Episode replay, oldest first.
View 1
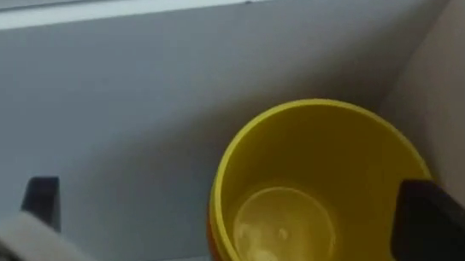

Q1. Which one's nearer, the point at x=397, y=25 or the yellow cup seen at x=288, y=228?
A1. The point at x=397, y=25.

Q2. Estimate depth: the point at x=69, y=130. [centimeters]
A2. 25.7 centimeters.

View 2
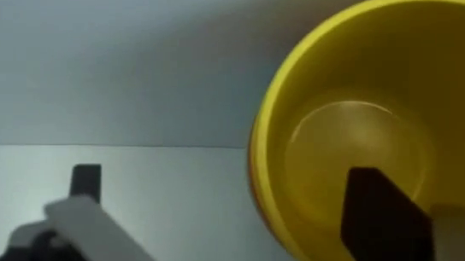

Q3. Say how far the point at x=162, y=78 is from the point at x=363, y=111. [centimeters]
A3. 7.7 centimeters.

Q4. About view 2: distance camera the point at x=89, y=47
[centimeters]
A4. 21.6 centimeters.

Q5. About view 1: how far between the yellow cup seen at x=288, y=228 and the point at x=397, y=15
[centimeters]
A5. 11.1 centimeters.

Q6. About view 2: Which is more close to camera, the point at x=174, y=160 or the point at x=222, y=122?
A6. The point at x=222, y=122.

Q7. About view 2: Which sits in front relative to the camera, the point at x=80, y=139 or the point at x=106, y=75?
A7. The point at x=106, y=75.

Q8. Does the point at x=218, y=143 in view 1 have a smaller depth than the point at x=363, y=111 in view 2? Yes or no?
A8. No.

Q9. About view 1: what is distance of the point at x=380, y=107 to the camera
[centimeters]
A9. 28.6 centimeters.

